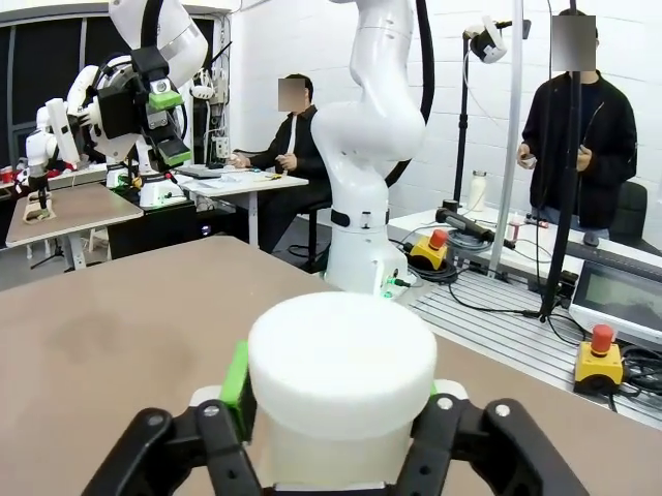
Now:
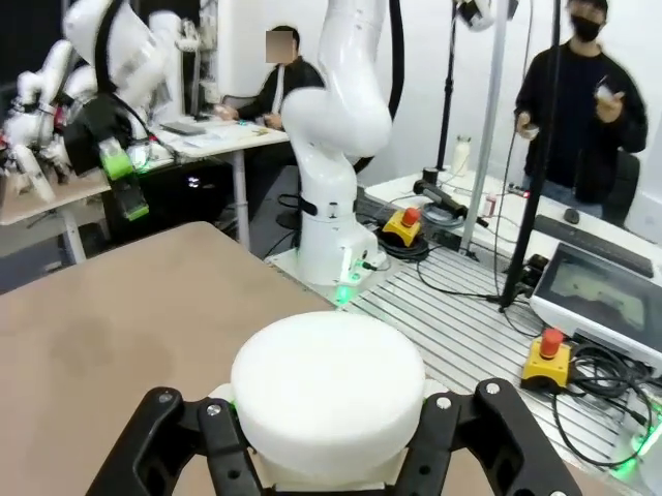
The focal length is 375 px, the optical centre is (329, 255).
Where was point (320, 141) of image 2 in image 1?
[352, 148]
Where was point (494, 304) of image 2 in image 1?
[532, 319]
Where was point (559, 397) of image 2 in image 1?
[614, 398]
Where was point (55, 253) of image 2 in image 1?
hidden
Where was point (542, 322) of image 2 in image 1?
[582, 332]
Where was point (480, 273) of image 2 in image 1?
[512, 293]
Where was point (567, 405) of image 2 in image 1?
[624, 405]
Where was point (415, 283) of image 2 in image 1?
[449, 303]
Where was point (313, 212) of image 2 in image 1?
[345, 223]
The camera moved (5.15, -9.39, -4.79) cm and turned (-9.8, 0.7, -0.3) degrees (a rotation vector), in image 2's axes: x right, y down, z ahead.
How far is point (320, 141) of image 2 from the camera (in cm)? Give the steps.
Match in image 1: (352, 148)
Lens distortion: small
With the camera's turn undone = (352, 148) rotated by (9.8, -0.7, 0.3) degrees = (350, 75)
Parallax in y = 75 − 141 = -66 px
Pixels from centre = 75 − 255 = -180 px
Depth = (focal length × move down − pixels from centre × move ahead) ÷ parallax = (375 × (-9.39) − (-180) × (-4.79)) ÷ (-66) = (-3521.25 − 862.2) ÷ (-66) = -4383.45 ÷ (-66) = 66.4 cm
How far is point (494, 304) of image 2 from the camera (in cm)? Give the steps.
Match in image 1: (532, 319)
Lens distortion: too large to triangulate
Estimated depth ≈ 76.4 cm
